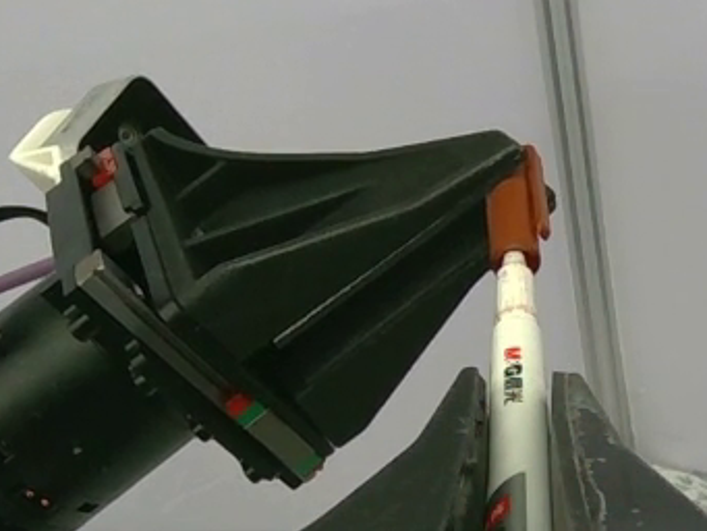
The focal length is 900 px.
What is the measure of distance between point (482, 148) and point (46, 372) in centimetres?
11.7

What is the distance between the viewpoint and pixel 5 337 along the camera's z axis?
0.240 m

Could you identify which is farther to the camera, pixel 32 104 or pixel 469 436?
pixel 32 104

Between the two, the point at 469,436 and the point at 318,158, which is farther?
the point at 318,158

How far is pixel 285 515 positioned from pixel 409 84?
0.372m

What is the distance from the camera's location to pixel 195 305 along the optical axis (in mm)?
201

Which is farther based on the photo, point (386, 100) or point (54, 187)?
point (386, 100)

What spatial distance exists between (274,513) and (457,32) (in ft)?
1.447

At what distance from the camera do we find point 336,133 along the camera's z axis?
2.427 feet

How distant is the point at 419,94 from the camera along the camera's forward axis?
0.786 meters

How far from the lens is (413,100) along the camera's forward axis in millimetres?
782

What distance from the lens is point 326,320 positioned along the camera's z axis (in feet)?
0.699

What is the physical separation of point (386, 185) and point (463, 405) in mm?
107

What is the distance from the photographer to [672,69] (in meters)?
0.794

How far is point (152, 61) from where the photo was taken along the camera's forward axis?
65.1 cm

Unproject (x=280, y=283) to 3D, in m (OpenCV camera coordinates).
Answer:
(-0.015, 0.004, 0.204)

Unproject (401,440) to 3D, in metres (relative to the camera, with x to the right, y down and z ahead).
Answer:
(0.044, 0.155, 0.800)
